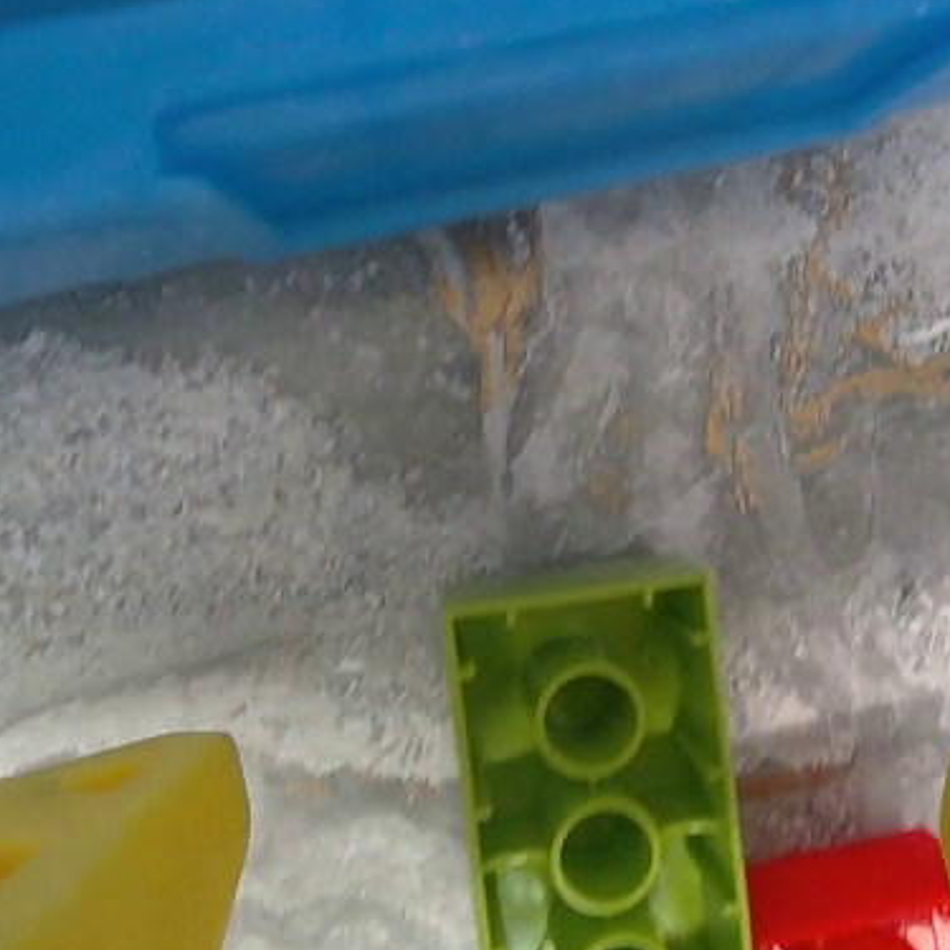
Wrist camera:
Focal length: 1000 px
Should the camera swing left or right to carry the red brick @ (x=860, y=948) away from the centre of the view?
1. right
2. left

2

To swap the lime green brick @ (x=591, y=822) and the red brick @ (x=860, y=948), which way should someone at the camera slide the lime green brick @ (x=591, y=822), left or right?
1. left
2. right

2

